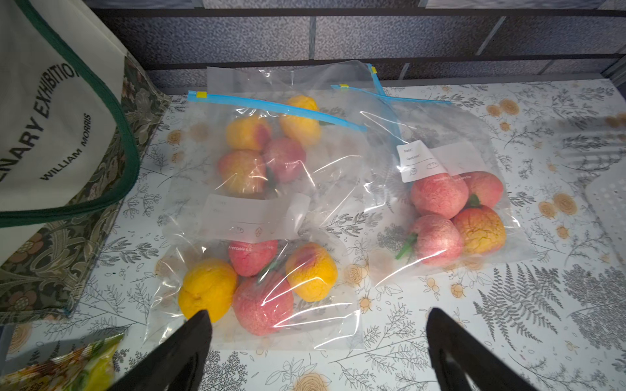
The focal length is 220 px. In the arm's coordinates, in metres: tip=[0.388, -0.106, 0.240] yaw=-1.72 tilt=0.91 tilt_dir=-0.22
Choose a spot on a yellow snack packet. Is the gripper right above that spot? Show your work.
Yellow snack packet: pixel (67, 365)
Where the gripper would land: (303, 308)
Gap right in the image ~ -0.262 m
Gap up in the image ~ -0.052 m
Image right, in the arm's axes = (cos(yaw), sin(yaw)) = (cos(-1.72), sin(-1.72)) = (-0.149, -0.989)
Image up, in the arm's axes = (-sin(yaw), cos(yaw)) = (0.989, -0.149)
Move = gap right * image right + gap up * image up = -0.262 * (-0.149, -0.989) + (-0.052) * (0.989, -0.149) = (-0.012, 0.267) m
Target = tip + move = (0.388, -0.106) + (-0.012, 0.267) = (0.376, 0.161) m
Distance to move = sqrt((-0.012)**2 + 0.267**2) = 0.267 m
Lined up (within 0.02 m)? 0.267 >= 0.02, so no
